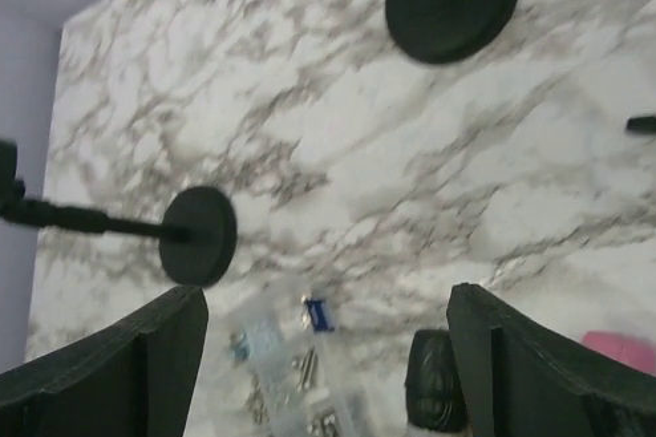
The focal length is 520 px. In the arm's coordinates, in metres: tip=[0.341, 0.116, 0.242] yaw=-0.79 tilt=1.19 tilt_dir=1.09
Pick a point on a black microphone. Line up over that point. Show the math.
Black microphone: at (432, 383)
Spot straight below the gripper: (557, 317)
Gap right in the picture ≈ -0.068 m
Gap up in the picture ≈ -0.039 m
Picture right, in the arm's axes = (cos(yaw), sin(yaw)) = (cos(-0.79), sin(-0.79)) = (0.704, -0.710)
Picture up, in the arm's axes = (-sin(yaw), cos(yaw)) = (0.710, 0.704)
Move = gap right * picture right + gap up * picture up = -0.068 * (0.704, -0.710) + (-0.039) * (0.710, 0.704) = (-0.076, 0.021) m
Goal = tip + move = (0.341, 0.116) + (-0.076, 0.021) = (0.265, 0.137) m
Length of the move = sqrt((-0.076)^2 + 0.021^2) = 0.079 m
Lined up before moving (within 0.02 m)? 0.079 >= 0.02, so no
